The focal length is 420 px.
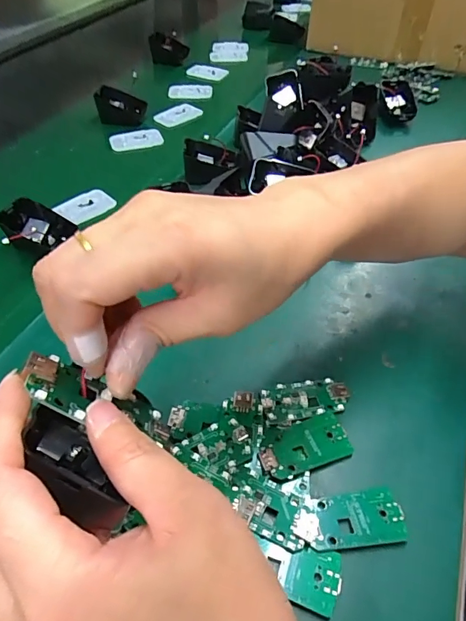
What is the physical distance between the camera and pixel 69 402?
15.9cm

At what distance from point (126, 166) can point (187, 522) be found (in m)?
0.52

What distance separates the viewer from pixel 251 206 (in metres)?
0.17

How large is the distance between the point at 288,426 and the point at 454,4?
0.82 metres

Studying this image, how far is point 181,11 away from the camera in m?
1.31

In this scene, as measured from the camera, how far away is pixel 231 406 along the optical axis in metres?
0.30

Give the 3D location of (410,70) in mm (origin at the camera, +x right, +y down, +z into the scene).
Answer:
(305, -412, 727)

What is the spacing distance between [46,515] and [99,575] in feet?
0.07

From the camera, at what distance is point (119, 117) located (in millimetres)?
601

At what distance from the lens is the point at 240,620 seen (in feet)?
0.38

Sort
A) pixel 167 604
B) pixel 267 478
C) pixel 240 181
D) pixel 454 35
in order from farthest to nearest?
pixel 454 35 → pixel 240 181 → pixel 267 478 → pixel 167 604

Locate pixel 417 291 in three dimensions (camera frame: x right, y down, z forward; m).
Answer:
(0.172, -0.018, 0.394)

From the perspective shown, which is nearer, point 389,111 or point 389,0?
point 389,111

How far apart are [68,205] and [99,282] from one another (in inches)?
14.91

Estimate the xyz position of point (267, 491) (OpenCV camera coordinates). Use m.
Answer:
(0.021, 0.112, 0.261)

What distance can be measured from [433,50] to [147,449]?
0.99m

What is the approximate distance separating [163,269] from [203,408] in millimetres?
177

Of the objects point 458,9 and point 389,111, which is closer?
point 389,111

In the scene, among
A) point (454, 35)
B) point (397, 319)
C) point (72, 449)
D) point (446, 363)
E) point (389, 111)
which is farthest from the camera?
point (454, 35)

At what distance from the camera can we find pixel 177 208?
0.486 feet

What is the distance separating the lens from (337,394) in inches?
12.26

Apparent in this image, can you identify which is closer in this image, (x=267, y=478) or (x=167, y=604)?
(x=167, y=604)

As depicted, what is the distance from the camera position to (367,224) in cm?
20.1
